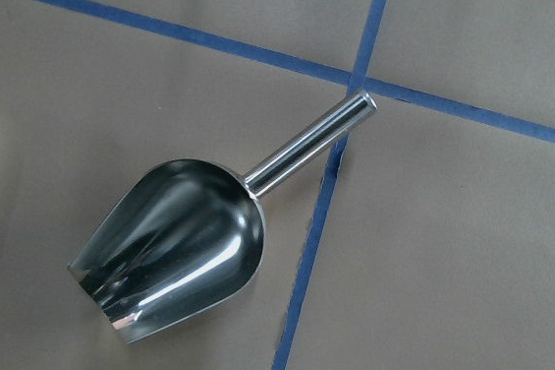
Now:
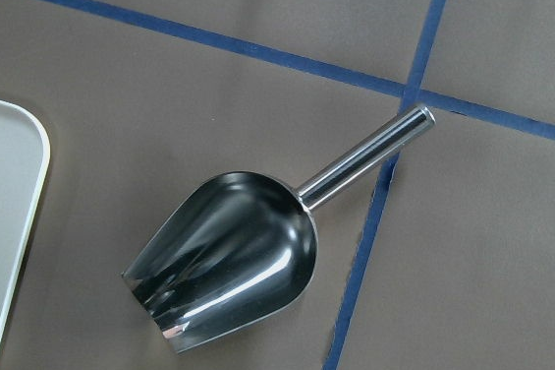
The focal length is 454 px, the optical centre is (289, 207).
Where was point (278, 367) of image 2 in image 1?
[231, 355]
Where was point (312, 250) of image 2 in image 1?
[261, 237]
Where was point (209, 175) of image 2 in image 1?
[155, 163]
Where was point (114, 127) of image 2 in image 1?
[58, 116]
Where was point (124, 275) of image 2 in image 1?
[70, 266]
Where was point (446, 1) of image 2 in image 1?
out of view
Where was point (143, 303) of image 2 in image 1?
[92, 294]
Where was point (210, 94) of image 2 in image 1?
[157, 82]
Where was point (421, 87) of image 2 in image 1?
[367, 74]
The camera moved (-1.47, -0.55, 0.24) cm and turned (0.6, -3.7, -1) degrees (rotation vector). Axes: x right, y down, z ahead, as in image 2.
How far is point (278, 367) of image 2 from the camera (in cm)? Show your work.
Match in image 1: (231, 355)
Lens distortion: small
With the camera's turn undone = (231, 355) rotated by (-0.6, 3.7, 1) degrees = (258, 359)
Disparity in x = 258 - 278 = -20 px
Pixels from centre = 258 - 289 = -31 px
Depth = (focal length · move right - pixels from centre · move ahead) / disparity = (454 · (-1.47) - (-31) · 0.24) / (-20) = (-667.38 - (-7.44)) / (-20) = -659.94 / (-20) = 33.0 cm
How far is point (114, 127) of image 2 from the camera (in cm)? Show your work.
Match in image 1: (58, 116)
Lens distortion: small
With the camera's turn undone = (58, 116) rotated by (-0.6, 3.7, 1) degrees = (96, 120)
Disparity in x = 96 - 114 = -18 px
Pixels from centre = 96 - 289 = -193 px
Depth = (focal length · move right - pixels from centre · move ahead) / disparity = (454 · (-1.47) - (-193) · 0.24) / (-18) = (-667.38 - (-46.32)) / (-18) = -621.06 / (-18) = 34.5 cm
